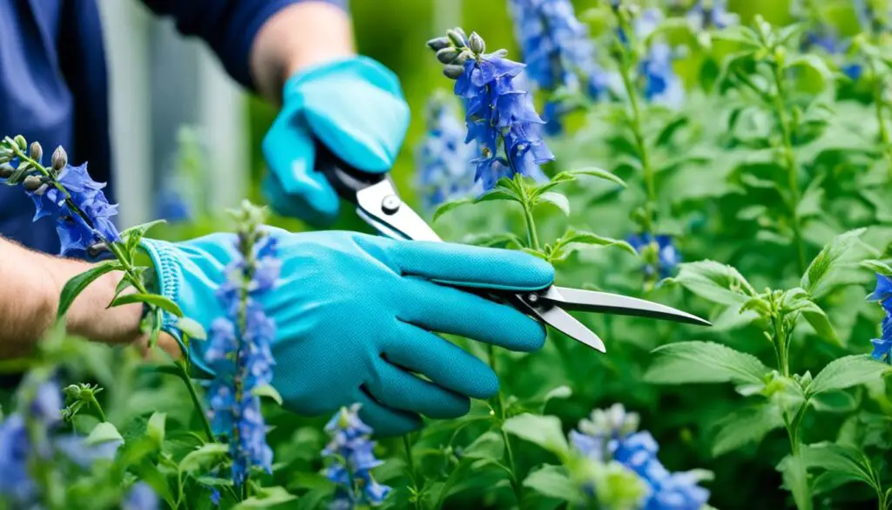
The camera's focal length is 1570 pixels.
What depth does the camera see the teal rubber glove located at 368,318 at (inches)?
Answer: 34.0 inches
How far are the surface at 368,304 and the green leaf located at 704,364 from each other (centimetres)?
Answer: 19.4 centimetres
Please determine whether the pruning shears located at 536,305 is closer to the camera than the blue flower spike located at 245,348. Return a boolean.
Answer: false
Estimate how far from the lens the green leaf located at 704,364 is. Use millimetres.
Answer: 892 millimetres
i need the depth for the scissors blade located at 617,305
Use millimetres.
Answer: 821 millimetres
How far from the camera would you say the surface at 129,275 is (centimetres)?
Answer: 77.7 centimetres
